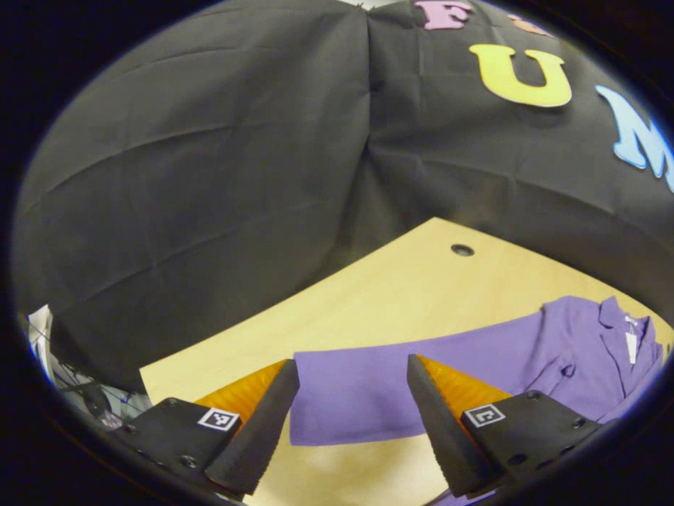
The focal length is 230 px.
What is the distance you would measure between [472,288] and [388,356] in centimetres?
21.5

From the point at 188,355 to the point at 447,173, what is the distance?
862mm

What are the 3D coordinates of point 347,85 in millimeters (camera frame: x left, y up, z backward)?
(-32, 871, -785)

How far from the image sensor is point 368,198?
1.036 meters

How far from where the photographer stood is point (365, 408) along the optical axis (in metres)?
0.179

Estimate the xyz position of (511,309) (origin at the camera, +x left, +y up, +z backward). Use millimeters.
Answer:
(-276, -102, -280)

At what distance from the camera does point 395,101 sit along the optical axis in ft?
2.466

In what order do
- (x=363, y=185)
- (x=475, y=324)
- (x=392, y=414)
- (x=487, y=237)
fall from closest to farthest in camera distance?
1. (x=392, y=414)
2. (x=475, y=324)
3. (x=487, y=237)
4. (x=363, y=185)

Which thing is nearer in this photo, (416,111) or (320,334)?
(320,334)

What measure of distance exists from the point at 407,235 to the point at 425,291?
0.765ft

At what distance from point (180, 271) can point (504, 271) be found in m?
0.914

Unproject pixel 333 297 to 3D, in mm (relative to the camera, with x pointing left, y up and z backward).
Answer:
(6, -79, -352)

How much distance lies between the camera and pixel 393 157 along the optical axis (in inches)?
33.78

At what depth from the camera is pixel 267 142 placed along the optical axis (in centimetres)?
71.9

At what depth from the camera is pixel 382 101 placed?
808 millimetres

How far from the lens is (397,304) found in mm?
327

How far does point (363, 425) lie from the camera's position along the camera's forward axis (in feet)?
0.527

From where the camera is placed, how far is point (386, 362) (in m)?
0.232

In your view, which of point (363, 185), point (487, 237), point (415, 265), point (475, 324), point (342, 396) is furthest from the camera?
point (363, 185)

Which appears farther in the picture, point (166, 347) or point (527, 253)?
point (166, 347)

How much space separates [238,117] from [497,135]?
0.849 meters

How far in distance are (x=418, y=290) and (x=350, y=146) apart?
0.824 meters

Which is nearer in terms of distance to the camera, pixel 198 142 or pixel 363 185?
pixel 198 142
